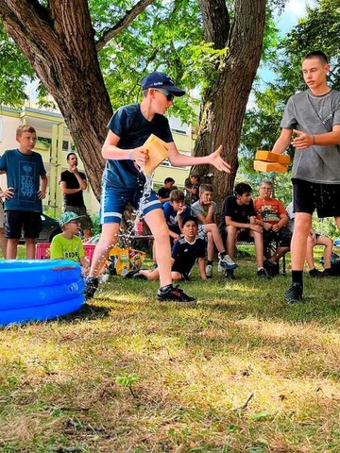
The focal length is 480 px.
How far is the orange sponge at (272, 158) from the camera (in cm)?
411.3
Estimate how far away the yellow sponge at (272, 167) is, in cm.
412.5
